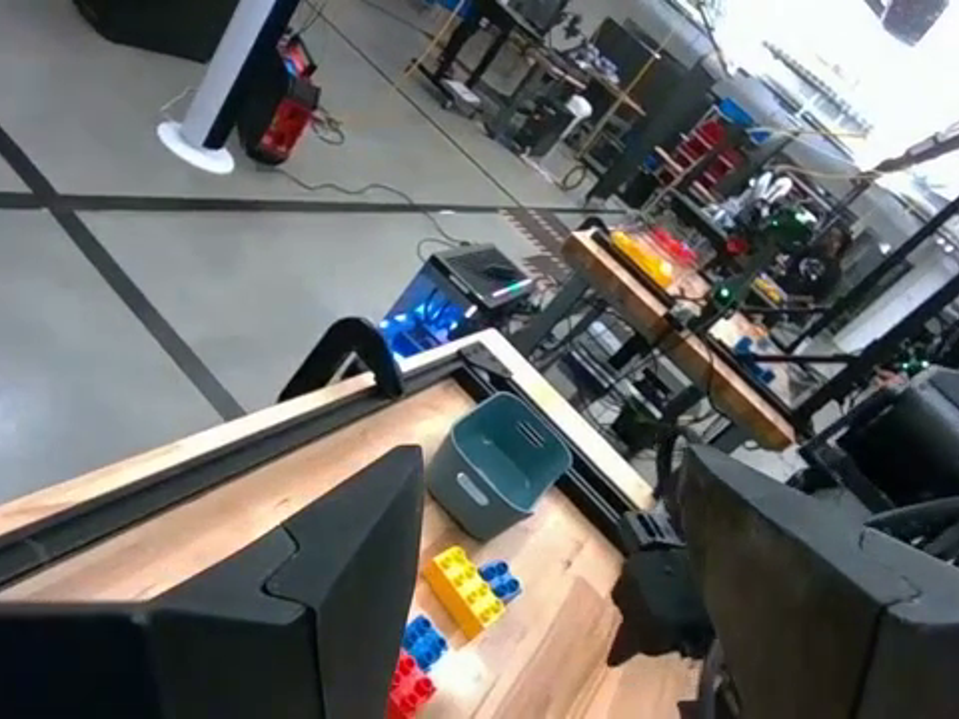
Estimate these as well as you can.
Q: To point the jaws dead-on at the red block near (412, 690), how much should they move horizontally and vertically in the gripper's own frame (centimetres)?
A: 6.5 cm to the left, 27.2 cm down.
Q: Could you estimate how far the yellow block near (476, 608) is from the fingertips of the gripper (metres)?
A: 0.409 m.
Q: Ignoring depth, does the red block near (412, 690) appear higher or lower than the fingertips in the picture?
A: Lower.
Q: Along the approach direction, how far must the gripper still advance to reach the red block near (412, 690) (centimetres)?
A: 21.1 cm.
